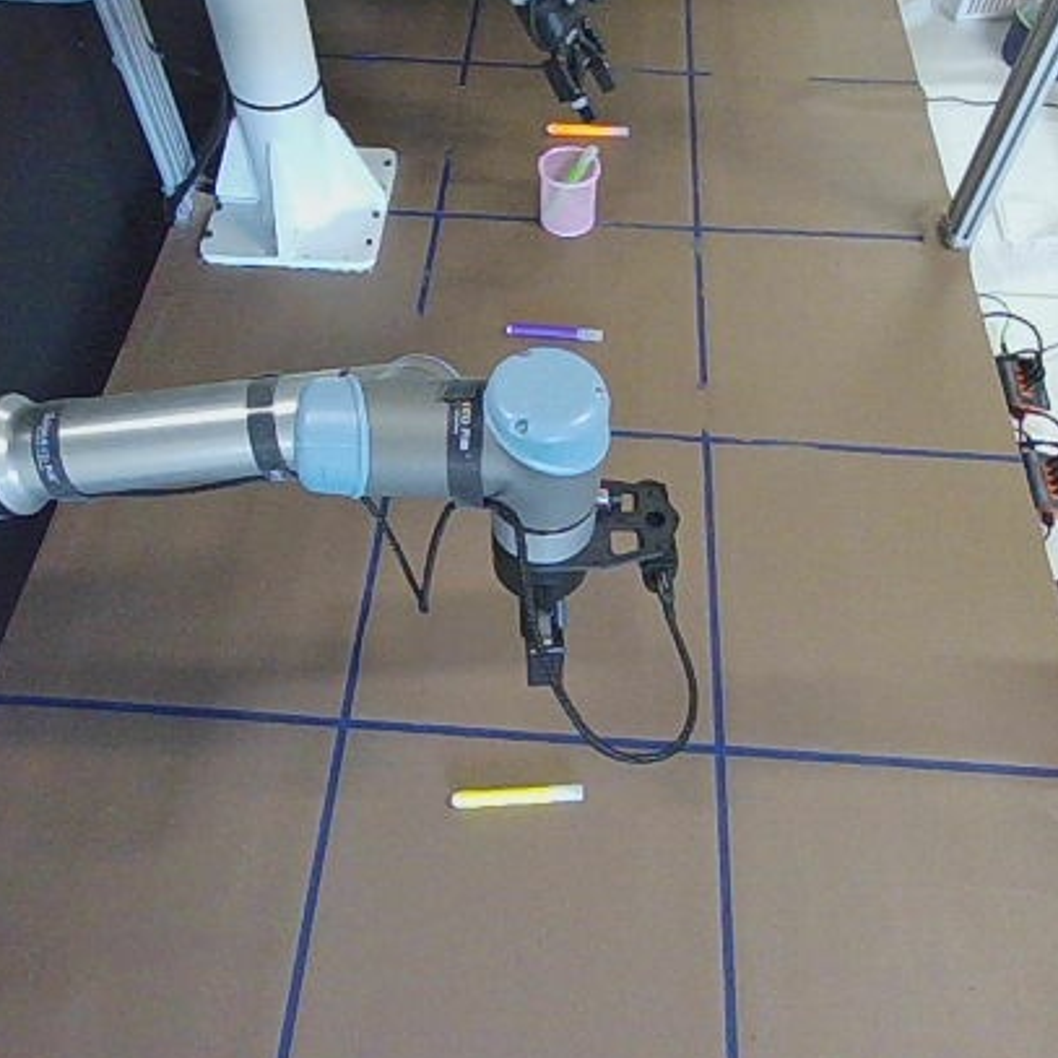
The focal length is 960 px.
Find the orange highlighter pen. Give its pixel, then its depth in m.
(557, 128), 1.604 m
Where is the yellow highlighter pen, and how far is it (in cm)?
(490, 794), 97.2 cm
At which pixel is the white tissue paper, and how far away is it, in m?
(1017, 217), 1.623 m
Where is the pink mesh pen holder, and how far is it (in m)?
(567, 188), 1.382 m
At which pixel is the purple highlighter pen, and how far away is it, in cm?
(580, 334), 133.5 cm
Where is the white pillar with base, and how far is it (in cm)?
(295, 191), 138.3 cm
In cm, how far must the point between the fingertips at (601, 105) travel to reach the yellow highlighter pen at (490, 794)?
92.5
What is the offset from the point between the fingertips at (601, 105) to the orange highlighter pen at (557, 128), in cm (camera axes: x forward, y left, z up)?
25.9, 5.4, 5.5
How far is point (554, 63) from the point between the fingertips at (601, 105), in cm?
11.8
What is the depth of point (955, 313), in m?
1.36
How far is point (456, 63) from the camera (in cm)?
170.9
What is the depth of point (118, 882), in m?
0.93
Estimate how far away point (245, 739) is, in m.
1.01
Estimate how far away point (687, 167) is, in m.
1.55
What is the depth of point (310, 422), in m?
0.58
